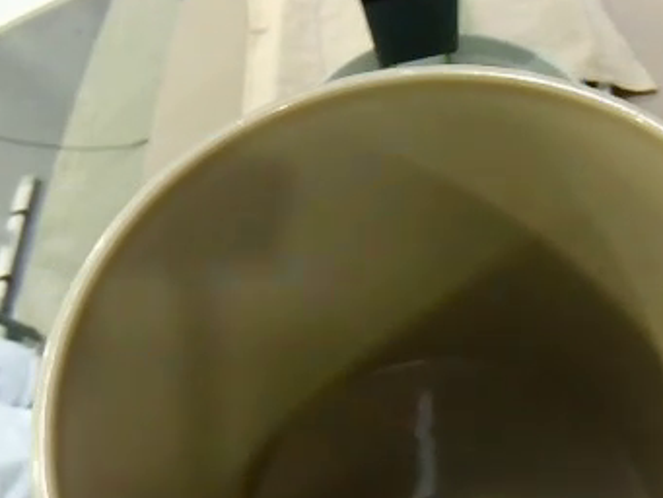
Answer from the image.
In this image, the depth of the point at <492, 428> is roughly 15.8 centimeters.
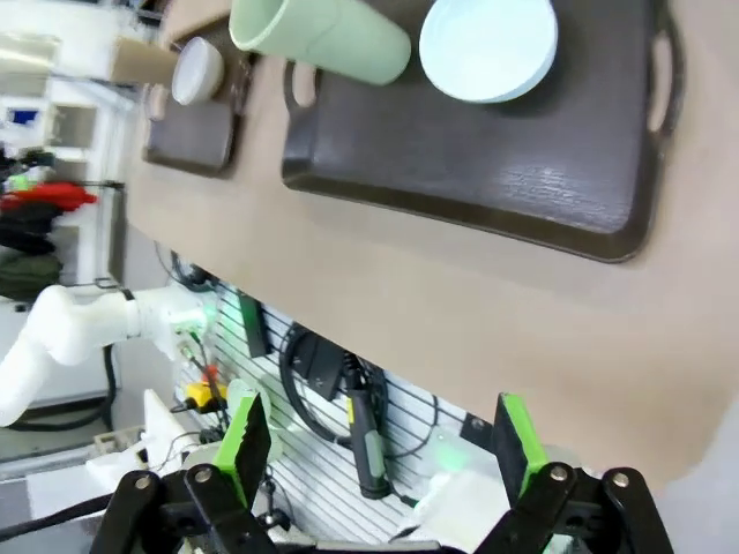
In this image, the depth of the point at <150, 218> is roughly 83.2 centimeters.
